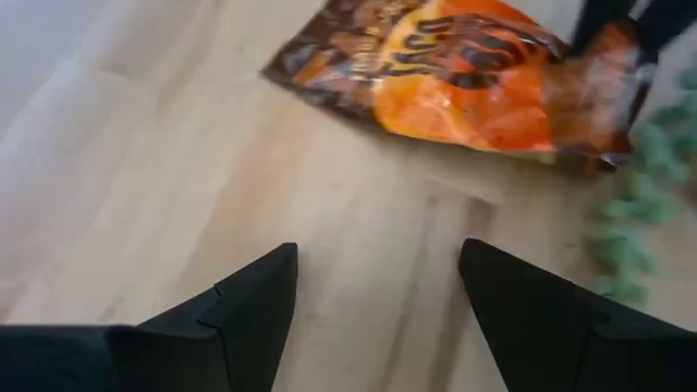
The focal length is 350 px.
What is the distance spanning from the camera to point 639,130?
0.388 ft

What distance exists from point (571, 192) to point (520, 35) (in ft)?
0.18

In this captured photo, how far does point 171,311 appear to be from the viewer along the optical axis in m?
0.06

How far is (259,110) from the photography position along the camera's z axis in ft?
0.43

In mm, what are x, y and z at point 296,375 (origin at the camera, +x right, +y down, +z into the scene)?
(-16, 50, 100)

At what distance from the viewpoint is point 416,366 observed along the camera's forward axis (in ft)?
0.33

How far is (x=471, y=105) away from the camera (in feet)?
0.36

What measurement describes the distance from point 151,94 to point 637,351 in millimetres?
156

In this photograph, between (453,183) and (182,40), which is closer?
(453,183)

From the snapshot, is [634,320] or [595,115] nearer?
[634,320]

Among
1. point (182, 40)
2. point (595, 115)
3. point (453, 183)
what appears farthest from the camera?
point (182, 40)

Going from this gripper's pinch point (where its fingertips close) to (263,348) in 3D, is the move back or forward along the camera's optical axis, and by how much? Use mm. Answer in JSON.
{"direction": "back", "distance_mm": 33}

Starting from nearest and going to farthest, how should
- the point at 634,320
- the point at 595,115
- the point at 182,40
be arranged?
the point at 634,320 < the point at 595,115 < the point at 182,40

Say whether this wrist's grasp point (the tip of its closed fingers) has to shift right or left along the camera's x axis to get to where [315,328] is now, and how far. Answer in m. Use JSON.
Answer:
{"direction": "left", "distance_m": 0.021}

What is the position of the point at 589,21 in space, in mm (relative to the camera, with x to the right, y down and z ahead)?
(69, -51, 100)

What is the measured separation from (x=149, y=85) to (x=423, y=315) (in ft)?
0.42

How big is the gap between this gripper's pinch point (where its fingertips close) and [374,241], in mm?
7

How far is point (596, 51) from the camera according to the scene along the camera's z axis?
0.10 m

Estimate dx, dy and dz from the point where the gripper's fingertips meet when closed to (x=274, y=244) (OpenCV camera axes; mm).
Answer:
(-35, -5, 4)

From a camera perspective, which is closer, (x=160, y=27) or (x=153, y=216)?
(x=153, y=216)

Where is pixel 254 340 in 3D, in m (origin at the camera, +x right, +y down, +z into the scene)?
(-0.020, 0.029, 0.072)

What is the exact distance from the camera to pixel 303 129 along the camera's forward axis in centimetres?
12.7

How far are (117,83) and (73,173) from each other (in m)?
0.04

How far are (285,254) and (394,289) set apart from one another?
0.118 feet

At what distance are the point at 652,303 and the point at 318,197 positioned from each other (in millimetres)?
108

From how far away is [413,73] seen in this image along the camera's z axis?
0.399 feet

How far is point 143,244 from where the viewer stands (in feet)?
0.37
